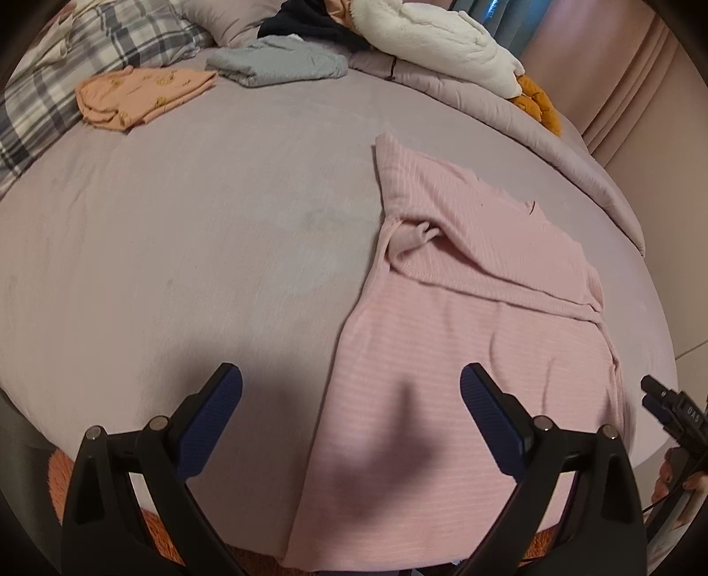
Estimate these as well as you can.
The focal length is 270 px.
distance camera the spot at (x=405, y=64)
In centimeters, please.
46.6 centimeters
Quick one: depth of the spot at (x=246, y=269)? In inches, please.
6.7 inches
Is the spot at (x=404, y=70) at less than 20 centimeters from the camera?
No
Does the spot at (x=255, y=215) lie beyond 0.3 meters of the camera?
No
